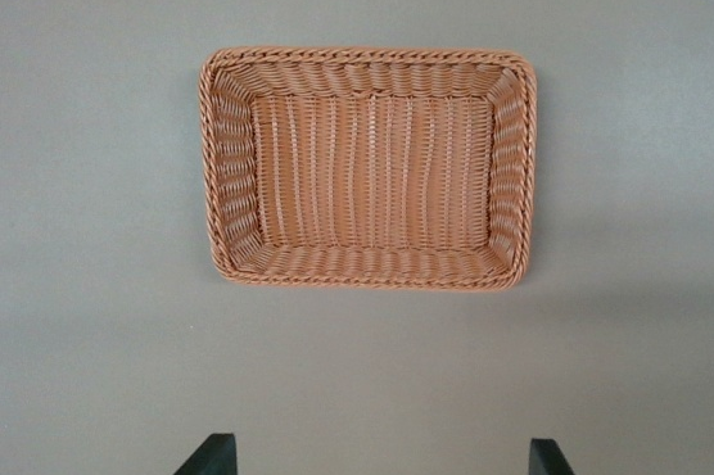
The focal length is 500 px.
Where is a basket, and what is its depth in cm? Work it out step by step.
Position in the image: (366, 166)
Edges: (204, 164), (532, 171)
Apparent size = √((532 − 204)² + (171 − 164)²) = 328 px
Physical size ≈ 34.3 cm
Distance = focal length × physical size / apparent size = 500 × 34.3 / 328 = 52.3 cm
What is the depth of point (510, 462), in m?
0.645
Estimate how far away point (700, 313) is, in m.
0.601
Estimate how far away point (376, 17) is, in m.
0.544
